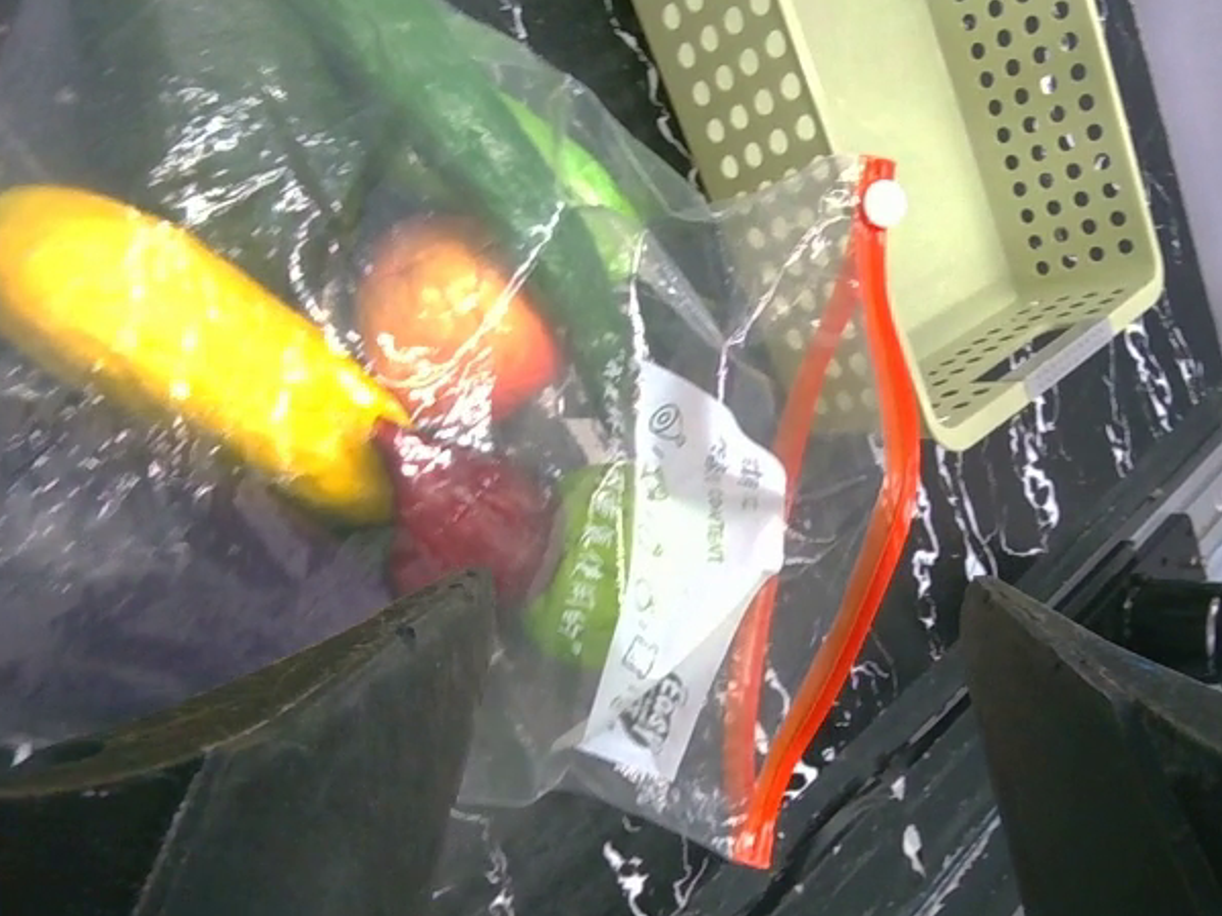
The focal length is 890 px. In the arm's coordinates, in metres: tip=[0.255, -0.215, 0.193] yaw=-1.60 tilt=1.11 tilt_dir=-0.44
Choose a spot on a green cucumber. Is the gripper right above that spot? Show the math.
Green cucumber: pixel (382, 33)
Where the gripper would land: (390, 574)
Offset right in the image ≈ -0.030 m
Offset up in the image ≈ 0.140 m
Image right, in the arm's axes = (cos(yaw), sin(yaw)) = (cos(-1.60), sin(-1.60)) = (-0.029, -1.000)
Image up, in the arm's axes = (-sin(yaw), cos(yaw)) = (1.000, -0.029)
Move = offset right × image right + offset up × image up = -0.030 × (-0.029, -1.000) + 0.140 × (1.000, -0.029) = (0.141, 0.026) m
Goal = tip + move = (0.255, -0.215) + (0.141, 0.026) = (0.396, -0.189) m
Distance to move = √(0.141² + 0.026²) = 0.143 m
Lined up (within 0.02 m)? 0.143 ≥ 0.02, so no
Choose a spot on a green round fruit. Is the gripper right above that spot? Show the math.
Green round fruit: pixel (570, 611)
Where the gripper would land: (390, 574)
Offset right in the image ≈ 0.025 m
Offset up in the image ≈ -0.009 m
Image right, in the arm's axes = (cos(yaw), sin(yaw)) = (cos(-1.60), sin(-1.60)) = (-0.029, -1.000)
Image up, in the arm's axes = (-sin(yaw), cos(yaw)) = (1.000, -0.029)
Move = offset right × image right + offset up × image up = 0.025 × (-0.029, -1.000) + (-0.009) × (1.000, -0.029) = (-0.010, -0.025) m
Goal = tip + move = (0.255, -0.215) + (-0.010, -0.025) = (0.245, -0.240) m
Distance to move = √((-0.010)² + (-0.025)²) = 0.027 m
Lined up (within 0.02 m)? 0.027 ≥ 0.02, so no
